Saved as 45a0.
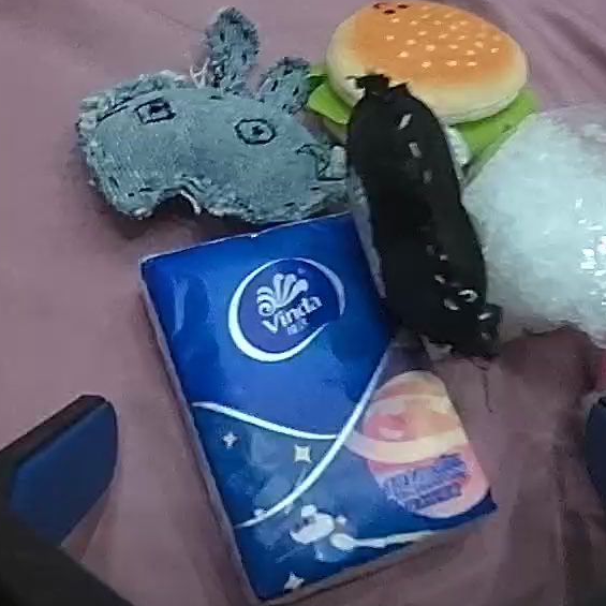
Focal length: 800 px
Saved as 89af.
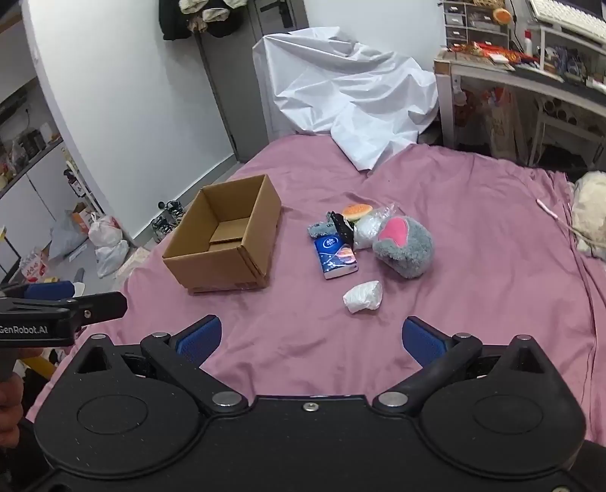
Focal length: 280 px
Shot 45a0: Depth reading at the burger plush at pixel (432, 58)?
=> 19.0 centimeters
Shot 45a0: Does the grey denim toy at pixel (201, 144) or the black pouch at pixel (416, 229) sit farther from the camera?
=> The grey denim toy
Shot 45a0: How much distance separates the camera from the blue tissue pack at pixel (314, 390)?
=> 14.4 centimeters
